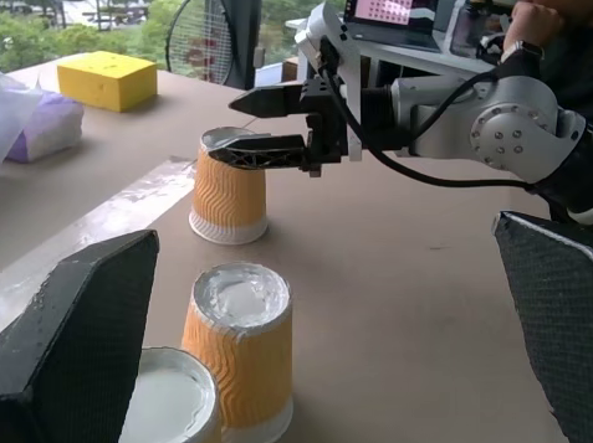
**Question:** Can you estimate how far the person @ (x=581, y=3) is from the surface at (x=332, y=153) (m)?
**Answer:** It's about 0.765 m.

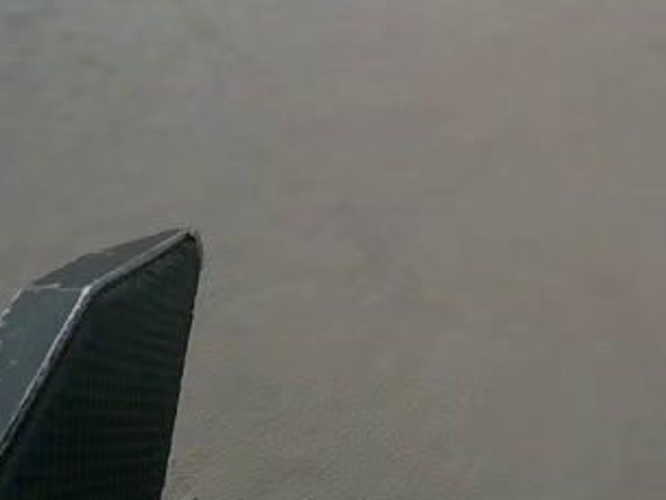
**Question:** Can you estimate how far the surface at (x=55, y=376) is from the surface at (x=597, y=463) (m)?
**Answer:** It's about 0.078 m.

